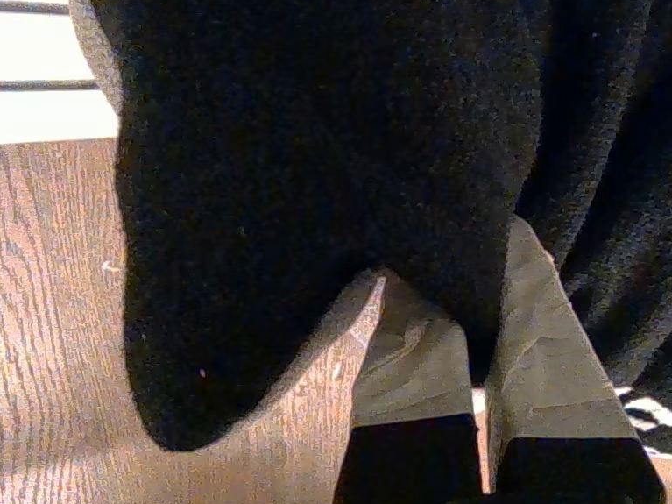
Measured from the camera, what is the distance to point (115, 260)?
503 millimetres

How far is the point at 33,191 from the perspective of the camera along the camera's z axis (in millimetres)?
463

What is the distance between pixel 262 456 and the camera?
628 millimetres

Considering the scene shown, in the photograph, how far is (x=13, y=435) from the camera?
19.63 inches

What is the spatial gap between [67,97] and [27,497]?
1.164 ft

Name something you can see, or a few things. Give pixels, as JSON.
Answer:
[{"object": "black garment", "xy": [335, 144]}]

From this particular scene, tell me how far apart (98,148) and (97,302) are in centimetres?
12.9

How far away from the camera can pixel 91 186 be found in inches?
18.99

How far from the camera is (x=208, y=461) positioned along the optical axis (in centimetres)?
59.5

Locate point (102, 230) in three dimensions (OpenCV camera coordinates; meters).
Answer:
(-0.189, -0.017, 0.495)

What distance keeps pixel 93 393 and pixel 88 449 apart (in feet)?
0.17

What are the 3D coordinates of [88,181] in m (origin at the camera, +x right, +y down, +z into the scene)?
(-0.194, -0.057, 0.480)

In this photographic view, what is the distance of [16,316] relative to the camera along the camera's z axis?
47.9cm

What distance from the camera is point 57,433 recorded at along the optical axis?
0.52 meters

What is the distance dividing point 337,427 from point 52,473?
0.29 metres
